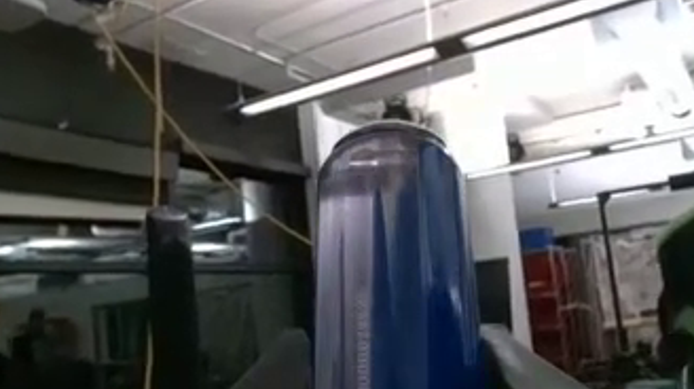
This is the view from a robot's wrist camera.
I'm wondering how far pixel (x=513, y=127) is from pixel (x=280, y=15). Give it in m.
2.289 meters.
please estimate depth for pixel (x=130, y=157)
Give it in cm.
421.5 centimeters.
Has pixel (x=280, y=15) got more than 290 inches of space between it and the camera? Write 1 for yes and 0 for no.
0
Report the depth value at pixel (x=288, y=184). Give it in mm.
5585 millimeters.
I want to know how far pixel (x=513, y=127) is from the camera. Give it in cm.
568.5 centimeters.
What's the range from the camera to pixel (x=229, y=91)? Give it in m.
5.080 meters.
